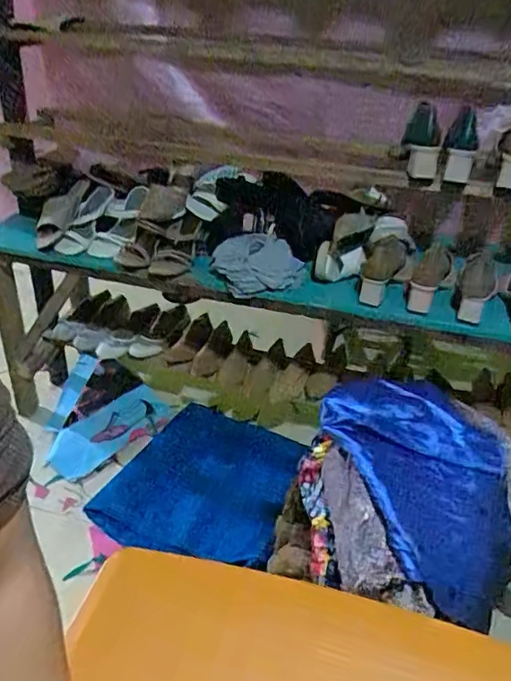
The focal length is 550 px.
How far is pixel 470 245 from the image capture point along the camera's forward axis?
1309mm

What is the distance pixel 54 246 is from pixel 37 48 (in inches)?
18.49

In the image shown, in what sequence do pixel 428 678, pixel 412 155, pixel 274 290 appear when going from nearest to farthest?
pixel 428 678, pixel 412 155, pixel 274 290

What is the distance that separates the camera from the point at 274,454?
1.583 meters

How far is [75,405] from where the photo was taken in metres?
1.696

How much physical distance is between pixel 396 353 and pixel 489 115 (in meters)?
0.868

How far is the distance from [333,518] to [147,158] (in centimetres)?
101.9

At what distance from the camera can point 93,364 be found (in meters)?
1.742

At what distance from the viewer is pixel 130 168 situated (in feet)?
4.673

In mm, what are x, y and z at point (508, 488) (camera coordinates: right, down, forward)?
(401, 234, 865)

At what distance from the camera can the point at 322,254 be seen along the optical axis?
1.184m

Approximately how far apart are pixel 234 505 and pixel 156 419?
0.396 meters

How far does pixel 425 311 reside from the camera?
1.125m

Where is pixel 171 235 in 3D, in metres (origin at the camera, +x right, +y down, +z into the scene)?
(-0.196, -0.245, 1.281)

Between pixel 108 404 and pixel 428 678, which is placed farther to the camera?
pixel 108 404

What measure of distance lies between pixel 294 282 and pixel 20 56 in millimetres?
858

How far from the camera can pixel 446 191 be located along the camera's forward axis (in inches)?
44.09

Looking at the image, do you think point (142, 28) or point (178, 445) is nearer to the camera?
point (142, 28)

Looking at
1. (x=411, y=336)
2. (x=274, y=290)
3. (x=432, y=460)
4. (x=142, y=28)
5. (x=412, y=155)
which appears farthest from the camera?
(x=411, y=336)

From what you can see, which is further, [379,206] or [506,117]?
[379,206]

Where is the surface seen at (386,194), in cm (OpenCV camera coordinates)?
(28.7, -31.9, 119.6)

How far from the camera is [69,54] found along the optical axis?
131.1 centimetres

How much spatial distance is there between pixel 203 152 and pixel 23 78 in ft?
1.585
